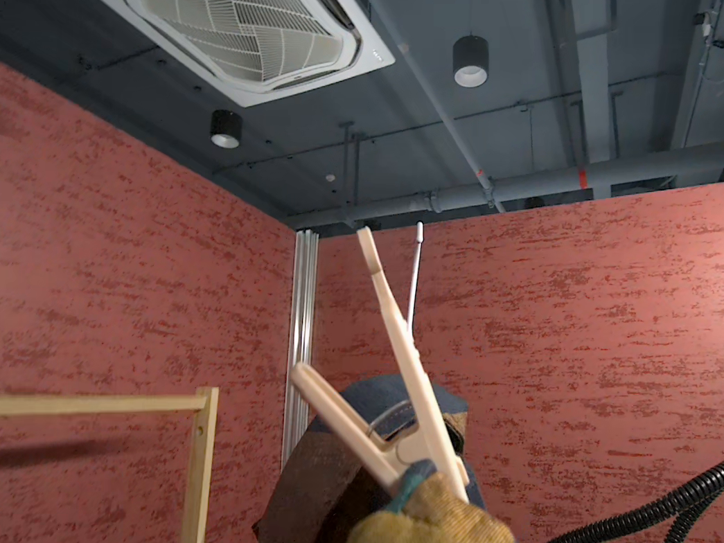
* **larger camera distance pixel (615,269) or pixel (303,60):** pixel (303,60)
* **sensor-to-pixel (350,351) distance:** 962 millimetres
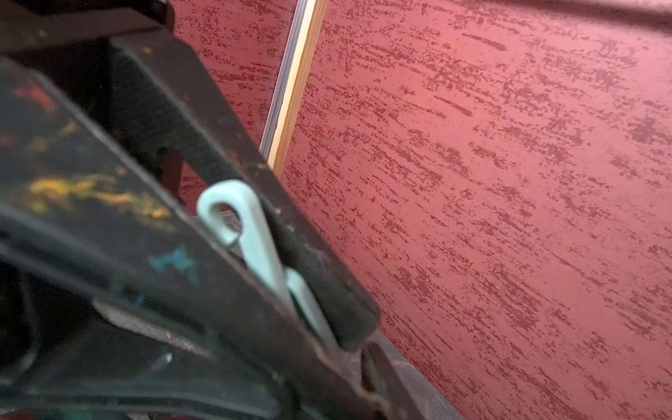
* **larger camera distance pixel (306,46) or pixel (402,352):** pixel (402,352)
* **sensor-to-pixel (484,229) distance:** 488 millimetres
